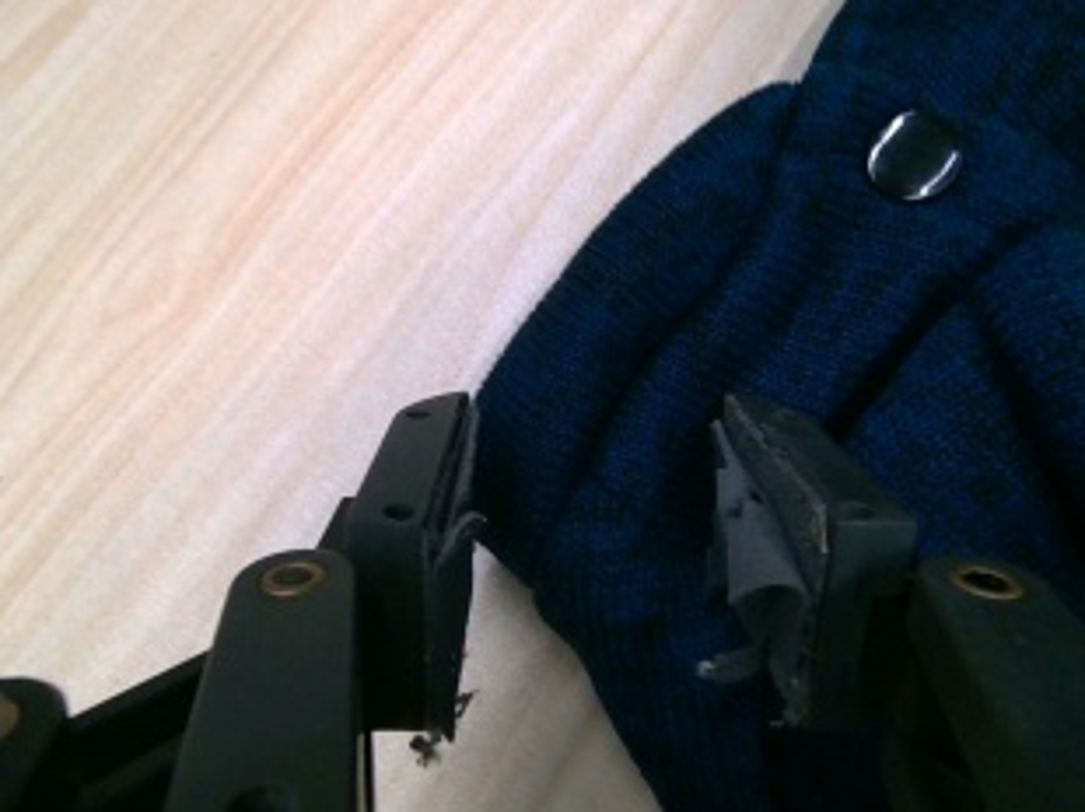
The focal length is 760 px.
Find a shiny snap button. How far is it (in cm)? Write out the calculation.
Position in the image: (915, 152)
Endpoints: (879, 134), (951, 183)
Apparent size = √((951 - 879)² + (183 - 134)²) = 87 px
Actual size ≈ 1.2 cm
Depth = focal length · actual size / apparent size = 760 · 1.2 / 87 = 10.5 cm
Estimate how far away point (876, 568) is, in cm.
7.1
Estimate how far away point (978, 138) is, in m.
0.107
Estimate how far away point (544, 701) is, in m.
0.118
